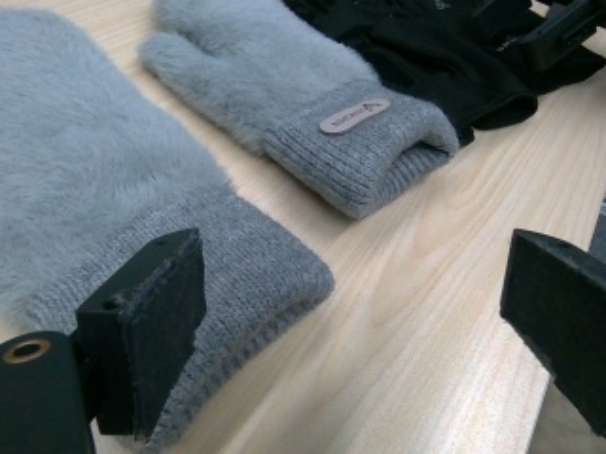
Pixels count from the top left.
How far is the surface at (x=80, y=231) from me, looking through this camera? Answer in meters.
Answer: ~0.144 meters.
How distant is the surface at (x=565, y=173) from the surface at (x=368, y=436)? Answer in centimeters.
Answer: ~19.2 centimeters.
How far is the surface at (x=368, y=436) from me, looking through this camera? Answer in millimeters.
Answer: ~138 millimeters.
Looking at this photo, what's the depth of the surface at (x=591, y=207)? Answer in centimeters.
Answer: ~21.8 centimeters.
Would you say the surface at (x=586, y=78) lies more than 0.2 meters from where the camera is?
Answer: Yes.
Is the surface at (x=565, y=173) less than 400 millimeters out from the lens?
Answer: Yes.
